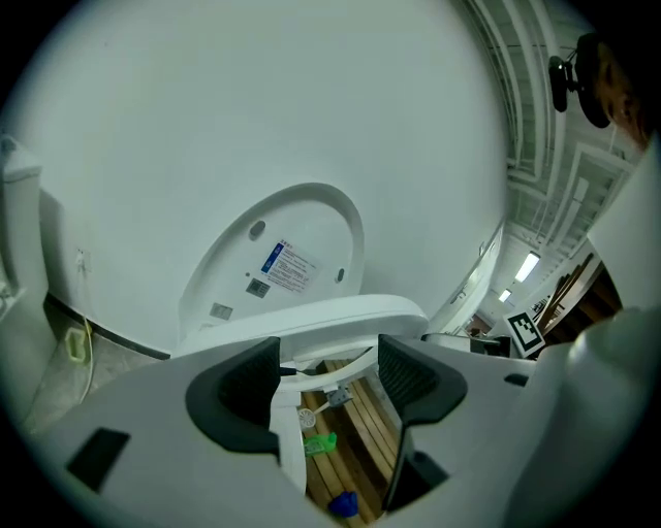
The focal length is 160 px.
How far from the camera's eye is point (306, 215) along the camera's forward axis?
0.380m

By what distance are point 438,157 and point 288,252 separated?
71.9 cm

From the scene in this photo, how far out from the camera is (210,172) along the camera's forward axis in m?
0.261

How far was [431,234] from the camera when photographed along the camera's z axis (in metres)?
0.742

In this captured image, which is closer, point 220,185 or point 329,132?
point 220,185

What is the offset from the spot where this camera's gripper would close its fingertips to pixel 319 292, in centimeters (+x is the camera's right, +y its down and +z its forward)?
(-3.6, 4.1, 35.2)

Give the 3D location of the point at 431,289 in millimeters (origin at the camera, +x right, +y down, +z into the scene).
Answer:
(796, 221, 1084)

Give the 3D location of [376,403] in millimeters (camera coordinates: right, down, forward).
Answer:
(326, 984, 830)

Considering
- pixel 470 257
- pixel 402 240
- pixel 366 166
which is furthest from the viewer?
pixel 470 257

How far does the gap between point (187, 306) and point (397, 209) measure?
0.714 metres

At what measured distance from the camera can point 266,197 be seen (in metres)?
0.283

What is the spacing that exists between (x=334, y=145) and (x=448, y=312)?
240.5 cm

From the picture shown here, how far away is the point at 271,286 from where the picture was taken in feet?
1.271

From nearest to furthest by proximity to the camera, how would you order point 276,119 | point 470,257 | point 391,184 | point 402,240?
point 276,119 → point 391,184 → point 402,240 → point 470,257

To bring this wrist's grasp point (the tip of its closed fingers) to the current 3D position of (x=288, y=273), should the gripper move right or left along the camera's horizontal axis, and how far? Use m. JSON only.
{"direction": "left", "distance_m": 0.113}

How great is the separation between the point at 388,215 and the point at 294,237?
1.219ft

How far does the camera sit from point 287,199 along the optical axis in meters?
0.342

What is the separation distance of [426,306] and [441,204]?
0.927 metres

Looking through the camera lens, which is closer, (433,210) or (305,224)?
(305,224)

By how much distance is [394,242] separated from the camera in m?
0.642

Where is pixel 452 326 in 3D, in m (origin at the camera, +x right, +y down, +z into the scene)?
(2.435, 1.291, 2.477)

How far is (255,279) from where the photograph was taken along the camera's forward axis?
36.3 cm

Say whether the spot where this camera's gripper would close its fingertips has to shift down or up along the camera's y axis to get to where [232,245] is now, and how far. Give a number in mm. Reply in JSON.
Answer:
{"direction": "up", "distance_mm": 87}

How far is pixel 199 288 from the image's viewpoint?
0.296 m

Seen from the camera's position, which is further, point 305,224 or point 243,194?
point 305,224

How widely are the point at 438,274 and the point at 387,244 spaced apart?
710mm

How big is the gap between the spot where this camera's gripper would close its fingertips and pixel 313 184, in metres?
0.317
